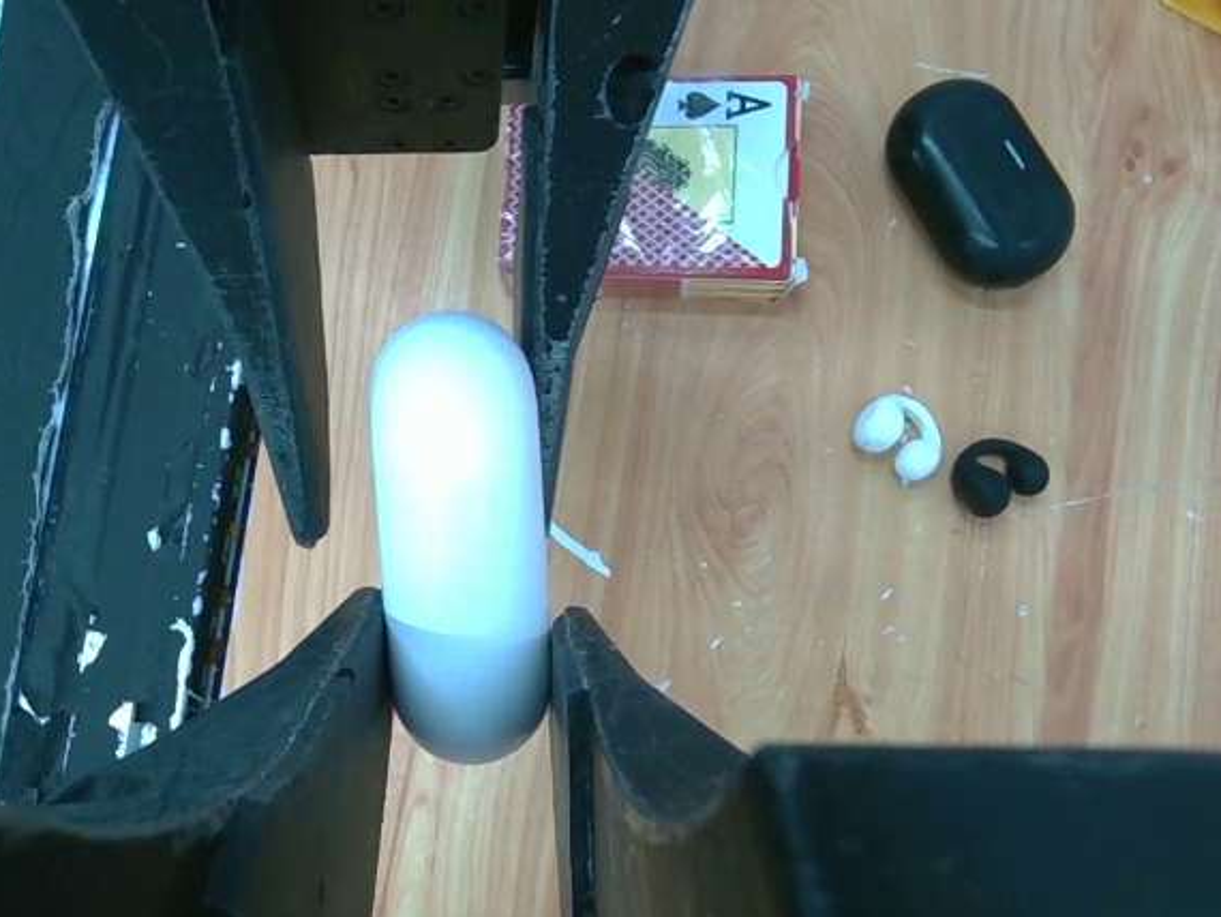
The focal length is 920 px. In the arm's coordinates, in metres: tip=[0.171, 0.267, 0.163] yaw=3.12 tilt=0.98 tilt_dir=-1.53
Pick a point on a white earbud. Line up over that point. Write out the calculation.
White earbud: pixel (894, 412)
Going straight down, the gripper lands at: (472, 620)
Error right in the picture ≈ 0.110 m
Error up in the picture ≈ 0.059 m
Picture right, in the arm's axes = (cos(yaw), sin(yaw)) = (cos(3.12), sin(3.12)) = (-1.000, 0.022)
Picture up, in the arm's axes = (-sin(yaw), cos(yaw)) = (-0.022, -1.000)
Move = error right · picture right + error up · picture up = 0.110 · (-1.000, 0.022) + 0.059 · (-0.022, -1.000) = (-0.111, -0.057) m
Goal = tip + move = (0.171, 0.267) + (-0.111, -0.057) = (0.060, 0.210) m
Distance to move = √((-0.111)² + (-0.057)²) = 0.125 m
Lined up already (within 0.02 m)? 0.125 ≥ 0.02, so no
